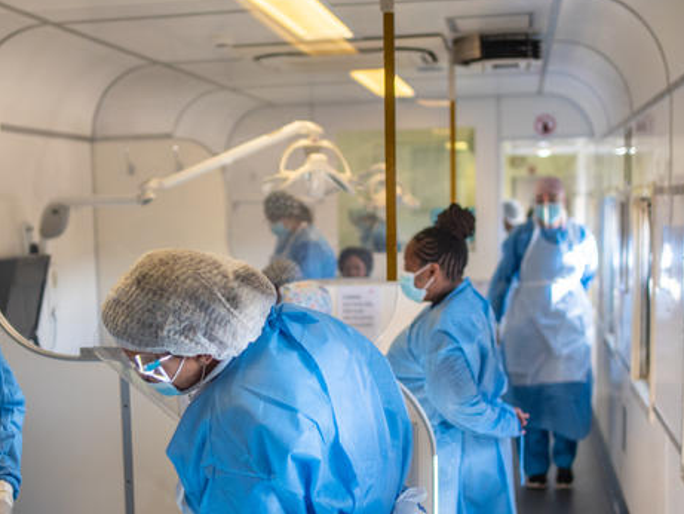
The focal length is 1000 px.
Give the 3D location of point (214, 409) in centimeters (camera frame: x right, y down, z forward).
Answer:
(-28, 34, 218)

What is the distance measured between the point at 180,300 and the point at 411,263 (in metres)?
1.89

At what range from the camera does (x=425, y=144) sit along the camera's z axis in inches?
384

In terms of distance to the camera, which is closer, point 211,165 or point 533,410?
point 211,165

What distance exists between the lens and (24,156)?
6330mm

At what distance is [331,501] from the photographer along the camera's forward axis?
2.14 metres

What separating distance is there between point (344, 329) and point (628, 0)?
2684mm

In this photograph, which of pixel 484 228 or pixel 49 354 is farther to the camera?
pixel 484 228

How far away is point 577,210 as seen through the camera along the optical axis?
562 inches

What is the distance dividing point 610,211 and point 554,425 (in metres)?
2.38

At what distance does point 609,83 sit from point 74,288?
3.94 m

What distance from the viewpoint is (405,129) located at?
9680 mm

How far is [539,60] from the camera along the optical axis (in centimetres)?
658

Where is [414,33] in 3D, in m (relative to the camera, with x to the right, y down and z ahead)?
(0.41, -1.28, 5.94)

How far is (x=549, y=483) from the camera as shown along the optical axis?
690cm

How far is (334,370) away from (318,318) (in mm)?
177

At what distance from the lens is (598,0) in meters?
4.79

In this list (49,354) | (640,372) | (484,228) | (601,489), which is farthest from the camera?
(484,228)

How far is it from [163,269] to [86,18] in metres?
3.11

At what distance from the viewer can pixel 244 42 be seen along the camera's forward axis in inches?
235

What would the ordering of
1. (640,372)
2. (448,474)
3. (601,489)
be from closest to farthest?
(448,474) → (640,372) → (601,489)

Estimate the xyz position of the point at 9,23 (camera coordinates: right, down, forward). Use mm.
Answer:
(-1626, -1139, 4875)
